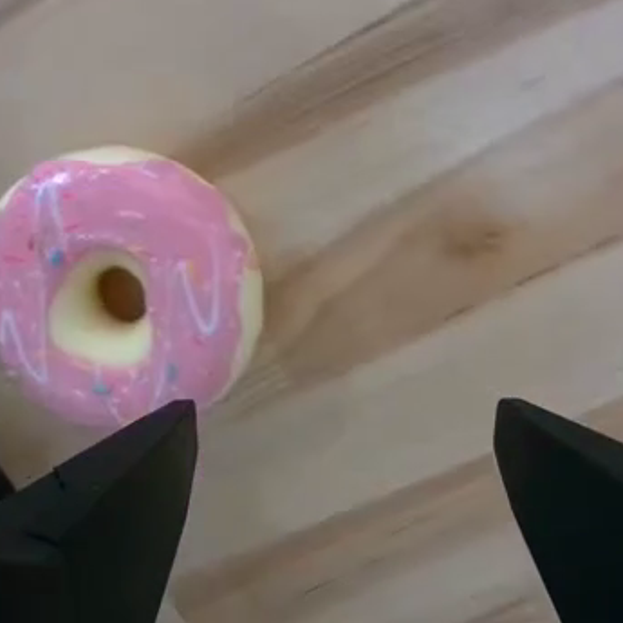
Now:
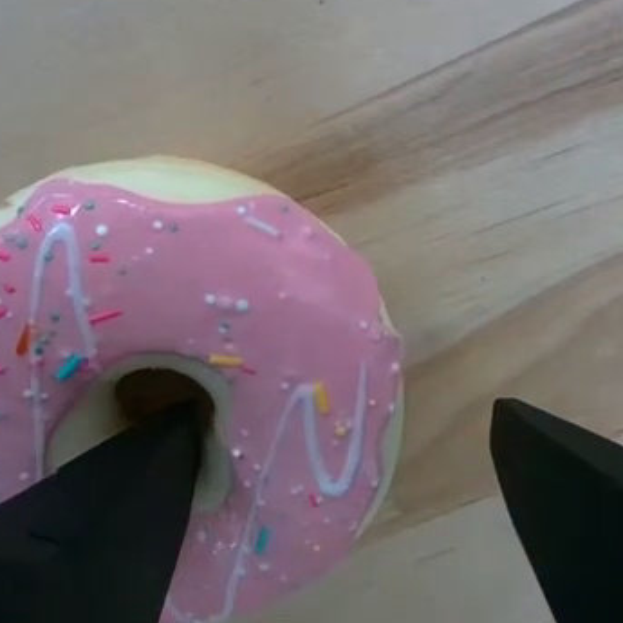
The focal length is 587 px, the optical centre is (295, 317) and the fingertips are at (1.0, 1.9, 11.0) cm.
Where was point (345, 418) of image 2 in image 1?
[208, 284]
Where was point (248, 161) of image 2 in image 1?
[178, 142]
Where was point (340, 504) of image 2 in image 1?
[214, 342]
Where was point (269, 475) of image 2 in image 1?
[170, 324]
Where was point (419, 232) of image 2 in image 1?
[283, 181]
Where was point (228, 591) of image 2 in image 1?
[151, 406]
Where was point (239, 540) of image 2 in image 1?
[157, 369]
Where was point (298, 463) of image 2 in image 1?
[186, 314]
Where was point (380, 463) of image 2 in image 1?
[236, 315]
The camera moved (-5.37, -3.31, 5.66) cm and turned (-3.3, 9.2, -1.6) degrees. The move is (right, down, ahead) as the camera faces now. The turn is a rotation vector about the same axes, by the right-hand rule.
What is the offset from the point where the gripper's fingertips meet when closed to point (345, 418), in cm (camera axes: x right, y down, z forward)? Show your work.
In image 1: (208, 284)
Lens distortion: small
With the camera's turn undone = (208, 284) rotated by (3.3, -9.2, 1.6) degrees = (109, 244)
Parallax in x = 109 - 345 = -236 px
Pixels from centre = 109 - 295 = -186 px
Depth = (focal length * move right - pixels from centre * move ahead) / parallax = (587 * (-5.37) - (-186) * 5.66) / (-236) = (-3152.19 - (-1052.76)) / (-236) = -2099.43 / (-236) = 8.9 cm
Right of the camera = (x - centre x) * depth / focal length = (345 - 295) * 8.9 / 587 = 0.8 cm
Down from the camera = (y - centre y) * depth / focal length = (418 - 317) * 8.9 / 587 = 1.5 cm
From the fingertips = (right, down, depth) - fingertips = (0.8, 1.5, 8.9) - (1.0, 1.9, 11.0) = (-0.2, -0.4, -2.1) cm
Between the fingers? maybe
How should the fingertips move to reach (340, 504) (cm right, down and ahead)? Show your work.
In image 1: (214, 342)
Lens distortion: small
With the camera's turn undone = (214, 342) rotated by (3.3, -9.2, 1.6) degrees = (115, 305)
Parallax in x = 115 - 340 = -225 px
Pixels from centre = 115 - 295 = -180 px
Depth = (focal length * move right - pixels from centre * move ahead) / parallax = (587 * (-5.37) - (-180) * 5.66) / (-225) = (-3152.19 - (-1018.8)) / (-225) = -2133.39 / (-225) = 9.5 cm
Right of the camera = (x - centre x) * depth / focal length = (340 - 295) * 9.5 / 587 = 0.7 cm
Down from the camera = (y - centre y) * depth / focal length = (504 - 317) * 9.5 / 587 = 3.0 cm
From the fingertips = (right, down, depth) - fingertips = (0.7, 3.0, 9.5) - (1.0, 1.9, 11.0) = (-0.3, 1.1, -1.5) cm
Between the fingers? yes
